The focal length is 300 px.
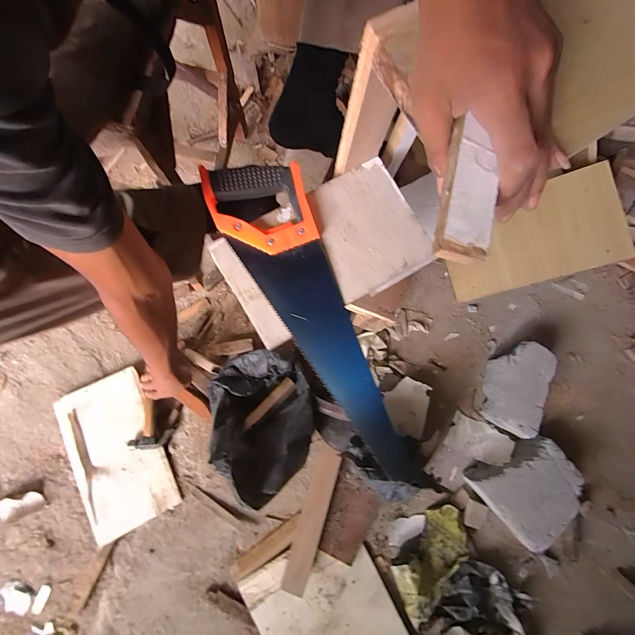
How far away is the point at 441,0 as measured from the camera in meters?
0.182

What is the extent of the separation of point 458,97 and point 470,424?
0.725 m

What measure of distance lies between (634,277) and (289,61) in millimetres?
1136

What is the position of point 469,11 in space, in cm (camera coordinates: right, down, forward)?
(8.7, -17.5, 17.4)

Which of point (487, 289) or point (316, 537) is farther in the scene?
point (487, 289)

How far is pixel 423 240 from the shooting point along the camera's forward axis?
0.388 metres

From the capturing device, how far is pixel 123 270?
288 mm

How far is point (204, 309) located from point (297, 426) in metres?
0.386

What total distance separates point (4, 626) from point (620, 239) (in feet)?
5.240

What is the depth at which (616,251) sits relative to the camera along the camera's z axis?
0.675 m

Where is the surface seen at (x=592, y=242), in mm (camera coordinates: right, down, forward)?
(632, -171, 700)

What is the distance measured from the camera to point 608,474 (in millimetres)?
731

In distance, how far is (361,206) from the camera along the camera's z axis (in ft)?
1.299

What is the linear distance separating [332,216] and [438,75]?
205mm

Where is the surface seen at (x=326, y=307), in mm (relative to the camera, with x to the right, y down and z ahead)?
(11, -12, 373)

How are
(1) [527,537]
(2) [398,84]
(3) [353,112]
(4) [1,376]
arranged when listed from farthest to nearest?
(4) [1,376], (1) [527,537], (3) [353,112], (2) [398,84]

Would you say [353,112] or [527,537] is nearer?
[353,112]

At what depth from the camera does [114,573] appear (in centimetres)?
66.2

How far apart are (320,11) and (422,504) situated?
0.946 m

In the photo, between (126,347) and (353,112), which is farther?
(126,347)

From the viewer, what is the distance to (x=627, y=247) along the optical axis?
66.6 cm

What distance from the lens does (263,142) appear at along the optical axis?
2.855ft

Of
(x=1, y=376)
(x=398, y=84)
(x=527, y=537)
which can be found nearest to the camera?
(x=398, y=84)
